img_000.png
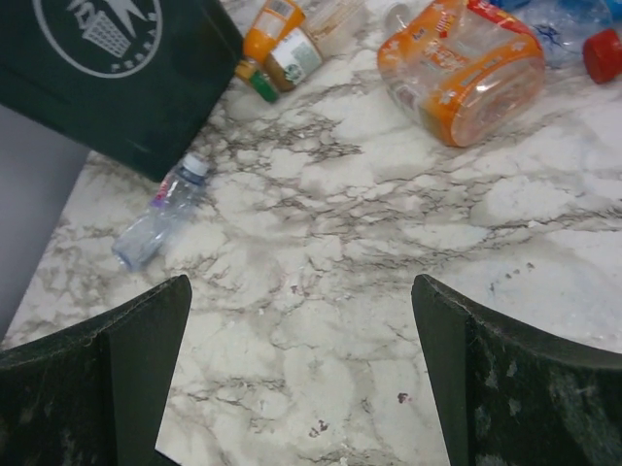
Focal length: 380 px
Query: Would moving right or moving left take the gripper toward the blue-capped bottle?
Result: Left
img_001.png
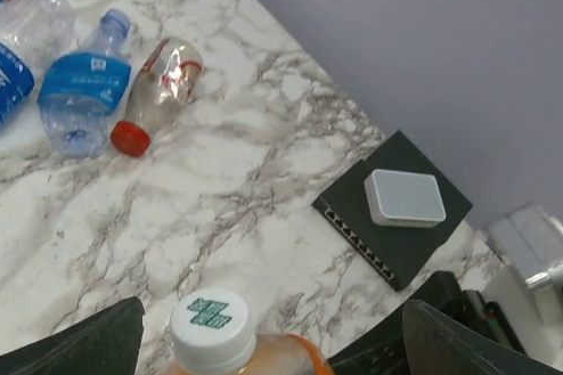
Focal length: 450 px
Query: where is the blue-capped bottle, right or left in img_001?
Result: Left
